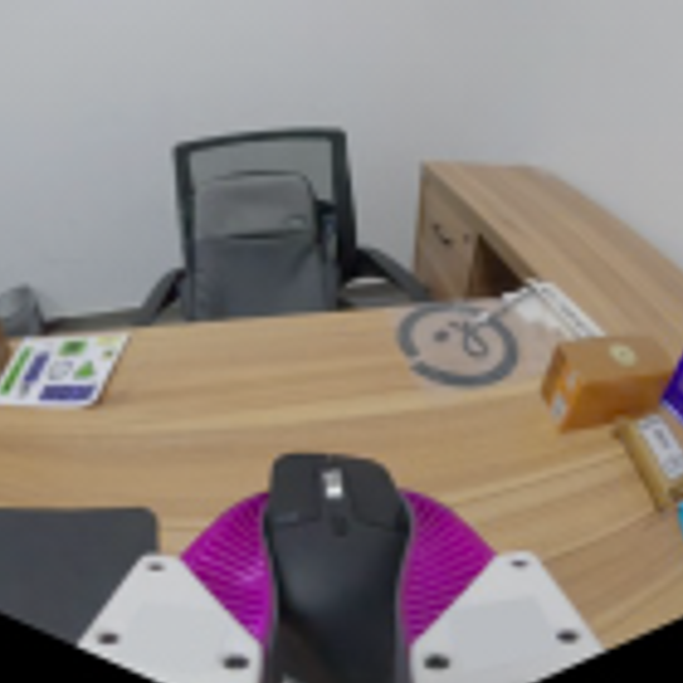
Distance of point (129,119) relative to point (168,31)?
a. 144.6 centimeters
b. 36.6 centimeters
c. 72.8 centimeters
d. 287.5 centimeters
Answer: b
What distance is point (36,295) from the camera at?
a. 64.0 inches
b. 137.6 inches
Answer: a
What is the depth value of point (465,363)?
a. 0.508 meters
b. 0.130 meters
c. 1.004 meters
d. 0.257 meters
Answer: a
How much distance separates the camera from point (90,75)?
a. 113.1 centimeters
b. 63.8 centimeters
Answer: a
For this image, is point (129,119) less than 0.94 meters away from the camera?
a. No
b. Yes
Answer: a
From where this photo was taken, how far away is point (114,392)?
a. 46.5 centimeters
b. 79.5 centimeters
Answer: a
